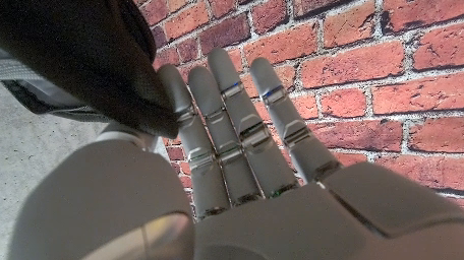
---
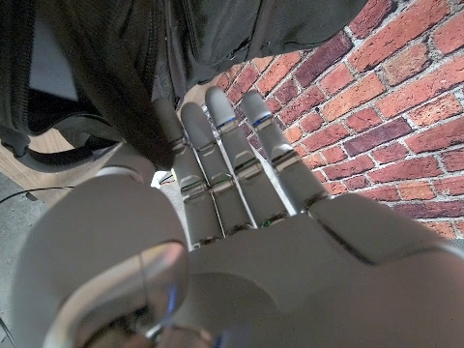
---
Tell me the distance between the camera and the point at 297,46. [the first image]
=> 52.4 centimeters.
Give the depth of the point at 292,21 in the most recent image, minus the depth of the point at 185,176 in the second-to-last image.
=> -68.9 centimeters.
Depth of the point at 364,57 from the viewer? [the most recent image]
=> 60.4 centimeters.
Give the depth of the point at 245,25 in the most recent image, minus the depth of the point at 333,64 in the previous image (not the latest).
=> -23.9 centimeters.
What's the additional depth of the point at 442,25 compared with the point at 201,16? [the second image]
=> 28.6 centimeters.
